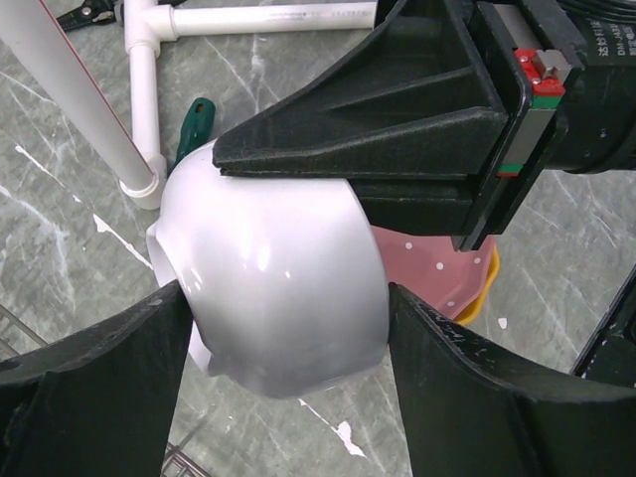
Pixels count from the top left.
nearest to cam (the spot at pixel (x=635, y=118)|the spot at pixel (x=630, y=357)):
The spot at pixel (x=635, y=118)
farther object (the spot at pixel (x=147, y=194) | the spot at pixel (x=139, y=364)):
The spot at pixel (x=147, y=194)
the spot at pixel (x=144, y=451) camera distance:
103 mm
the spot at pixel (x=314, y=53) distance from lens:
469 mm
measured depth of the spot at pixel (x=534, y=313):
405 mm
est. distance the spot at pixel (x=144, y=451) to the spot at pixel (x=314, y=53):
448 mm
